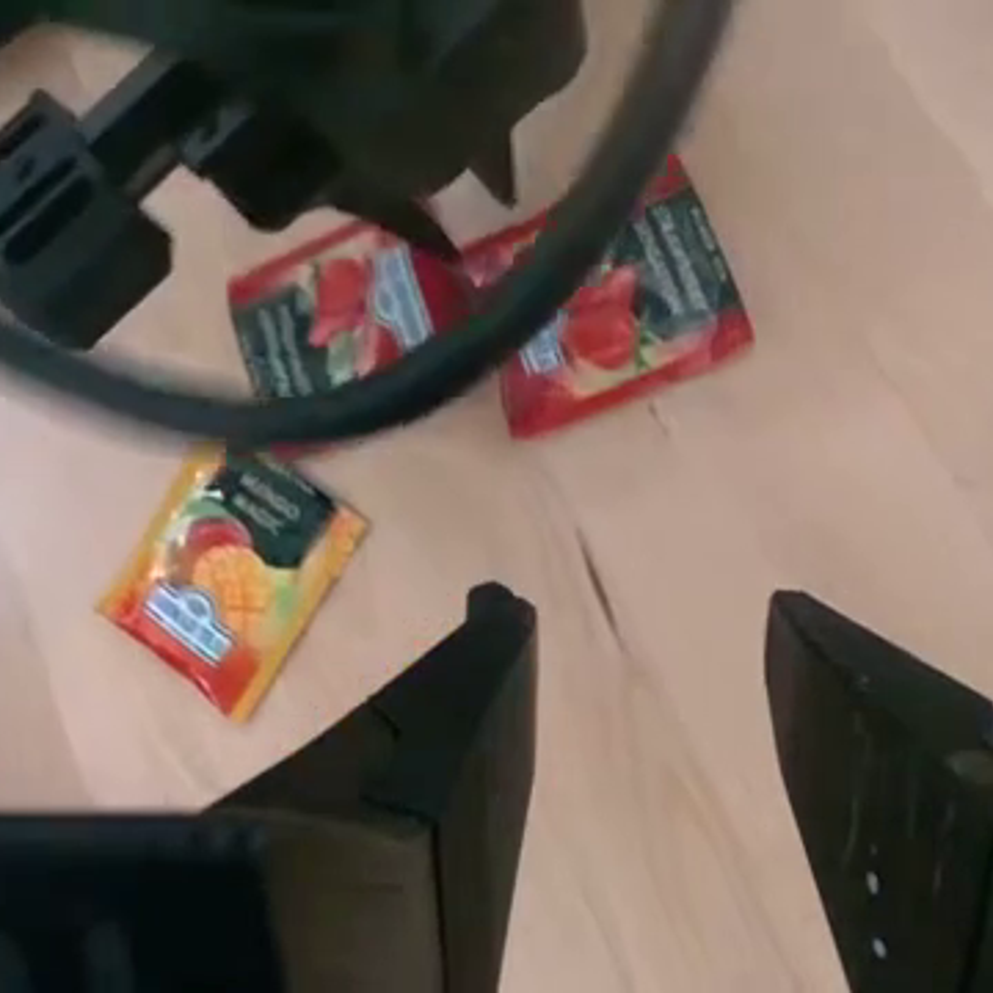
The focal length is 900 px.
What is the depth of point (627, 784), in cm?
24.9
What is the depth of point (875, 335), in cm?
24.6
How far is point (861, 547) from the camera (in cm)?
24.1
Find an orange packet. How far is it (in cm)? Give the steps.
Pixel: (230, 575)
Endpoints: (170, 665), (293, 469)
Size in pixels = √((293 - 170)² + (665 - 469)²) = 231 px
True size ≈ 7.4 cm
Distance = focal length · true size / size in pixels = 900 · 7.4 / 231 = 28.8 cm
